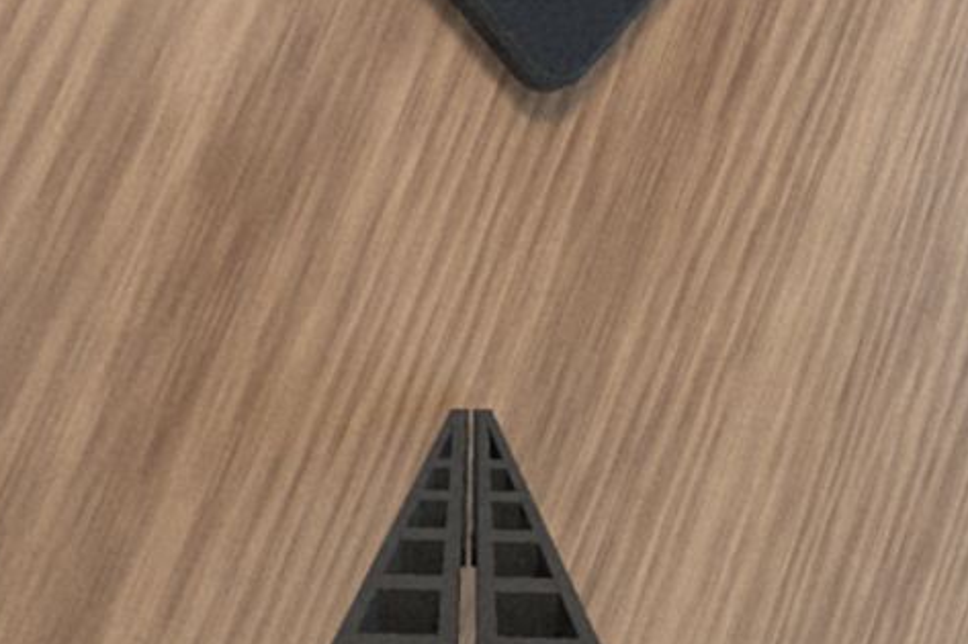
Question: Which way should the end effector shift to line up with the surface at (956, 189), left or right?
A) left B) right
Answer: B

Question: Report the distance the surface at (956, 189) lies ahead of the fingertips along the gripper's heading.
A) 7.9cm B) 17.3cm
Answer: A

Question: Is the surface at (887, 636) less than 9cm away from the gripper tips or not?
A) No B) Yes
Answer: A

